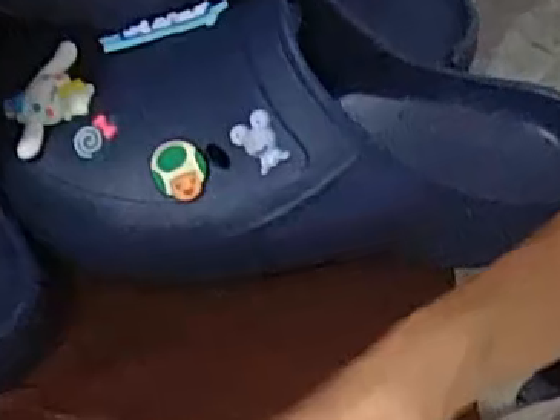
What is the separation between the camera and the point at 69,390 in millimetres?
434

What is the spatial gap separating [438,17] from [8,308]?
0.313 meters

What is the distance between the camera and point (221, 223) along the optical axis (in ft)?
1.429

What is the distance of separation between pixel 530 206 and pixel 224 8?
0.568 ft

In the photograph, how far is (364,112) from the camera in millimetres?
491

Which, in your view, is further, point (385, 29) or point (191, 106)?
point (385, 29)

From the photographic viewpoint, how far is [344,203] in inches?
16.99

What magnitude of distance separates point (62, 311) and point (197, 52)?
13.7 cm

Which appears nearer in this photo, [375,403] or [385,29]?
[375,403]

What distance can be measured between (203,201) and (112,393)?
0.100 metres

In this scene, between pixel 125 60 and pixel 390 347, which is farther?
pixel 125 60

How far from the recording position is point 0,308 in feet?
1.406

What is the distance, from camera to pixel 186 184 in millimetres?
431

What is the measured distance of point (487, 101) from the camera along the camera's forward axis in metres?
0.476

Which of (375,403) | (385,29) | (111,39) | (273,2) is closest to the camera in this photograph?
(375,403)

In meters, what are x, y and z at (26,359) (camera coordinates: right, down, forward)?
(-0.118, 0.070, 0.434)

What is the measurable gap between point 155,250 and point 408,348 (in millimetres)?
171

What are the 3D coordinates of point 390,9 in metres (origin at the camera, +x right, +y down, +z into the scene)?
(0.068, -0.122, 0.581)

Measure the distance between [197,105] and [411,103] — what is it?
0.118 meters

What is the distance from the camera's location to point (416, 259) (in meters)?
0.459

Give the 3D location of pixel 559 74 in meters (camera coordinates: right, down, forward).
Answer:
(0.432, -0.209, 1.440)

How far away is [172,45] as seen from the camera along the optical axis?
45.5 cm

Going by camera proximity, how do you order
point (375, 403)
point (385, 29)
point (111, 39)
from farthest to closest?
point (385, 29), point (111, 39), point (375, 403)
